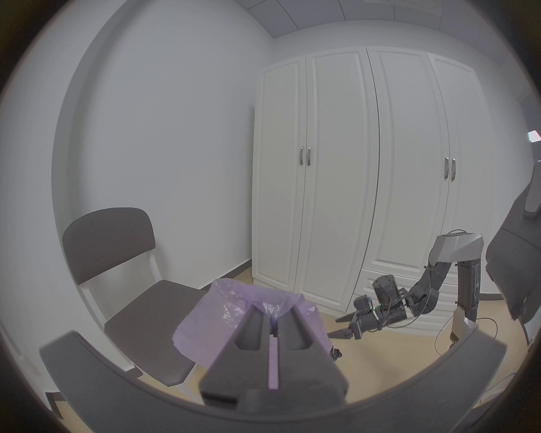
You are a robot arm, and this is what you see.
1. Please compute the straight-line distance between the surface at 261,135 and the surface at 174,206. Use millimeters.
Just about 744 mm.
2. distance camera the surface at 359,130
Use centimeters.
Maybe 62.0 cm.
